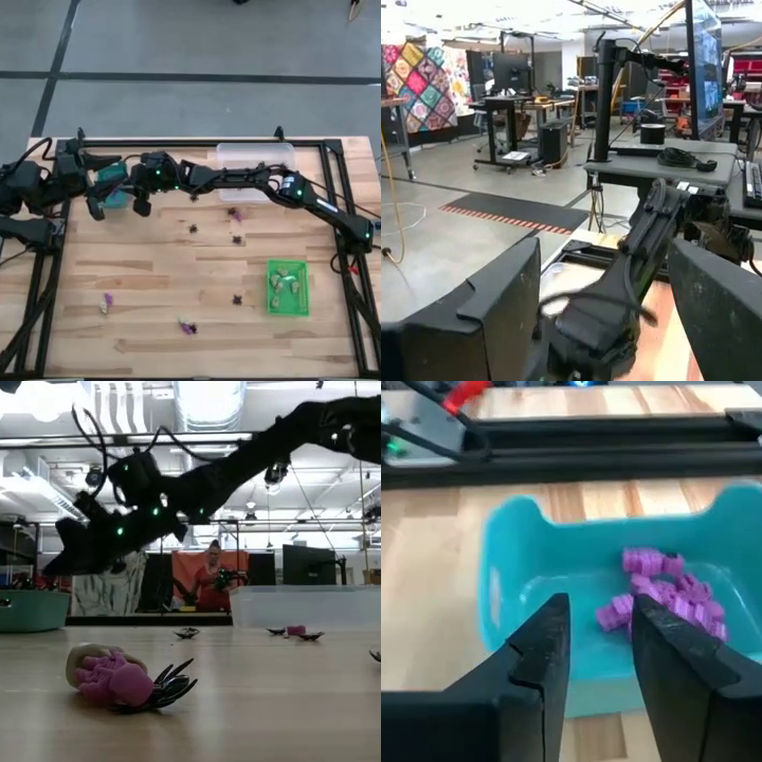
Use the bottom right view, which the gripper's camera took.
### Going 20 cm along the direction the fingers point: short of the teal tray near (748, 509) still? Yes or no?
No

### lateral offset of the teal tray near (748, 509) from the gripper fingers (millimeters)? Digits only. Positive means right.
87

